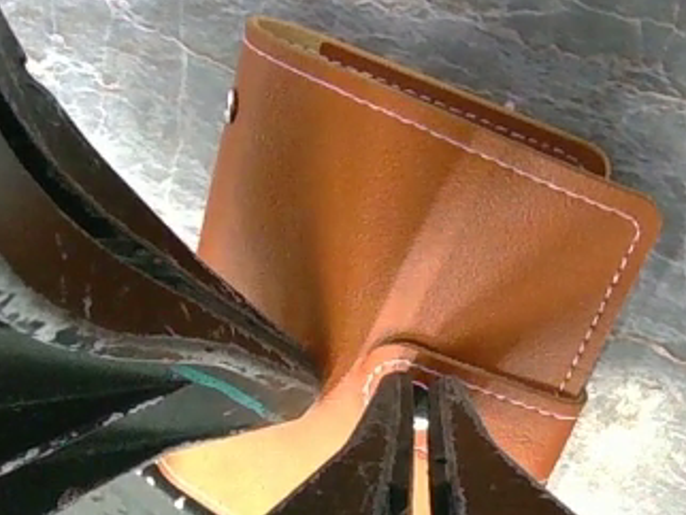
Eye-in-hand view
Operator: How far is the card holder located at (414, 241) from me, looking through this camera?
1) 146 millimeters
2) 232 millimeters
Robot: 1
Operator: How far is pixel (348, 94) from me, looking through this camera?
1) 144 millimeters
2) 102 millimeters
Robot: 1
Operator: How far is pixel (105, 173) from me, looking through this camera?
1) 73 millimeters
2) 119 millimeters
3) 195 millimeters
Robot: 2
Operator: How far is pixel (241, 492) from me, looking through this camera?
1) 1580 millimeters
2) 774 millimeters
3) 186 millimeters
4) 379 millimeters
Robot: 3
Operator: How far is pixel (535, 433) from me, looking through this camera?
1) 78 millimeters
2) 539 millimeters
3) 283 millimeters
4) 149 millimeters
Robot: 4
